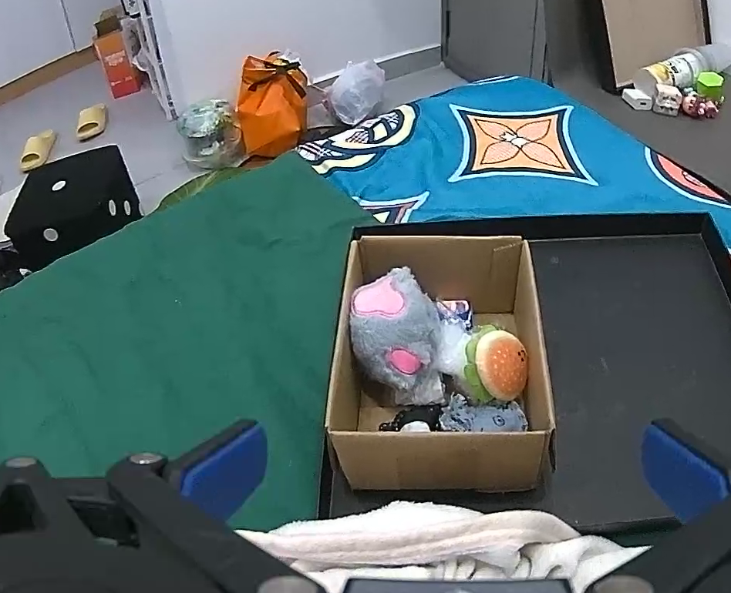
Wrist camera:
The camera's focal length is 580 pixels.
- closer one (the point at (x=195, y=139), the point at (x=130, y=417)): The point at (x=130, y=417).
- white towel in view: Yes.
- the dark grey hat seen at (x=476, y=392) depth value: No dark grey hat in view.
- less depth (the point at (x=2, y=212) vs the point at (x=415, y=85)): The point at (x=2, y=212).
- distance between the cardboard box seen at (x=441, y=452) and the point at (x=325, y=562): 10.9 cm.
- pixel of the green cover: (x=117, y=313)
